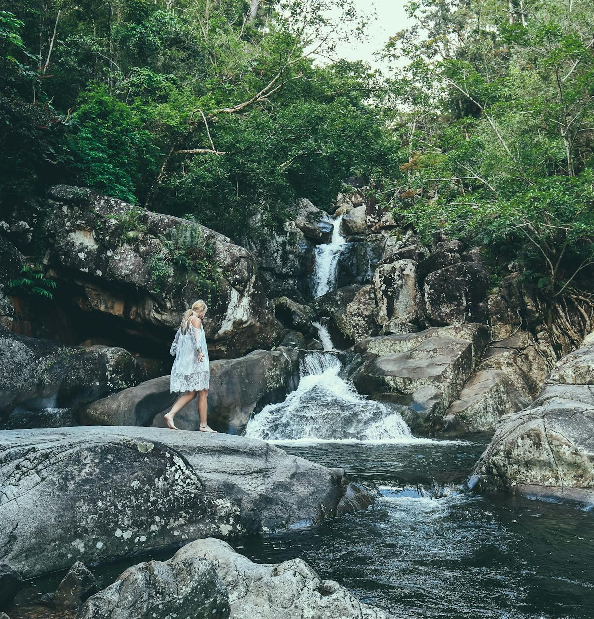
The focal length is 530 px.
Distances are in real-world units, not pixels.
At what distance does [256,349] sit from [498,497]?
29.2 ft

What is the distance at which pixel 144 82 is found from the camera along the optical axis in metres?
19.1

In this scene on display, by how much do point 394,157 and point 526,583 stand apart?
57.3ft

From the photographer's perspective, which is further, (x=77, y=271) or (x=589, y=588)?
(x=77, y=271)

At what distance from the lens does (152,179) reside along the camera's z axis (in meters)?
18.0

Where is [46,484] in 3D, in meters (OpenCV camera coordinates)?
(-2.29, 1.60, 4.90)

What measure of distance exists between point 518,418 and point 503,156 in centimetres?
1130

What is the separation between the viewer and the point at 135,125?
16531 mm

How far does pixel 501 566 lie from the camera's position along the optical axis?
486 cm

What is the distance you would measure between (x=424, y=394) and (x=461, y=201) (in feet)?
20.5

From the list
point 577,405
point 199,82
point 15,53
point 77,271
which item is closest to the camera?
point 577,405

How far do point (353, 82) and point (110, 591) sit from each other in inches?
963

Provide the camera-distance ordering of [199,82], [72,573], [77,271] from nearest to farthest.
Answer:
[72,573] → [77,271] → [199,82]

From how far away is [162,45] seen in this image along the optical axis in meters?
20.6

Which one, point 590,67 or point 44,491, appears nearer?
point 44,491

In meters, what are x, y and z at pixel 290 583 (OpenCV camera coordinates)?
(-0.04, 1.68, 3.28)

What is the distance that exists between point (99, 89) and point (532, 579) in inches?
646

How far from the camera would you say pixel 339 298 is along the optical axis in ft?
70.4

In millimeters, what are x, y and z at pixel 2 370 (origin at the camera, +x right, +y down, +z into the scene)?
(-5897, 1225, 10711)

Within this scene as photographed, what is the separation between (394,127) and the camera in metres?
35.2

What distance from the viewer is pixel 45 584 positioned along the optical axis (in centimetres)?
436

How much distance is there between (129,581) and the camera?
3.12m

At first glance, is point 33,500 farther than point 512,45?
No
